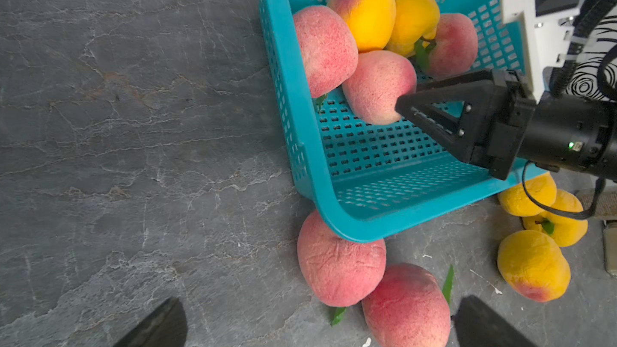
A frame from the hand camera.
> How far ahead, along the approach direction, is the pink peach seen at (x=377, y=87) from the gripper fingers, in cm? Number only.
20.8
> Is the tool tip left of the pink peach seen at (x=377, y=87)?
yes
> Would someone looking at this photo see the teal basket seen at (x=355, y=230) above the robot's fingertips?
yes
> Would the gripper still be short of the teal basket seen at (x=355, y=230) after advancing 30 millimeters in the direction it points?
yes
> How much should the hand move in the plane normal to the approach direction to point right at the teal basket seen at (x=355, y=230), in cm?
right: 2.2, down: 3.3
